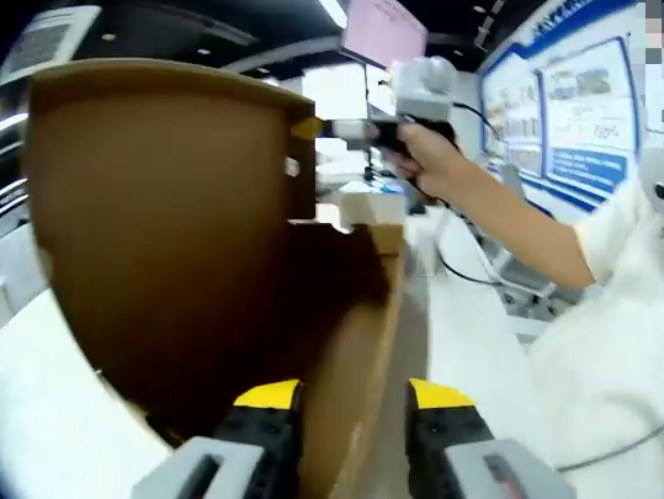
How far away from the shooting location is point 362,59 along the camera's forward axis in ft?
2.326

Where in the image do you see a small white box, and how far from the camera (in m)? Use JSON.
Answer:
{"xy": [367, 202], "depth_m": 0.348}

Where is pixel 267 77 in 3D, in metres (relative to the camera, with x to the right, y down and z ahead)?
(-1.315, -3.442, 4.211)

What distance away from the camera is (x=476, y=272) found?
1.221 feet

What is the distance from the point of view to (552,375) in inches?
6.57

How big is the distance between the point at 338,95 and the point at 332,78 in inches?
15.21

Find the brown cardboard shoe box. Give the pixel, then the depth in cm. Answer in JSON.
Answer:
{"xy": [355, 366], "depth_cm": 21.5}

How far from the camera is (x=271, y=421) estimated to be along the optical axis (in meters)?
0.071

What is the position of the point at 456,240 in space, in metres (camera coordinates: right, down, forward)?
(0.265, -0.022, 0.509)

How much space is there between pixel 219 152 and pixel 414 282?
300 millimetres

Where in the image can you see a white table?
(22, 391)

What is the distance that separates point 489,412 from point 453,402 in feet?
0.428

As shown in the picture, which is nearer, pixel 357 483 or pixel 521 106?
pixel 357 483

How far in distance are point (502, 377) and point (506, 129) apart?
3721mm

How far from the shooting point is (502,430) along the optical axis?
129 mm

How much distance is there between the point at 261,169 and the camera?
23.3 centimetres

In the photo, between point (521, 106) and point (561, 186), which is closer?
point (561, 186)

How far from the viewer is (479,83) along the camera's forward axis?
3306 mm

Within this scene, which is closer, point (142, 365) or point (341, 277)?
point (142, 365)

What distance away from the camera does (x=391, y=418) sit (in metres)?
0.164
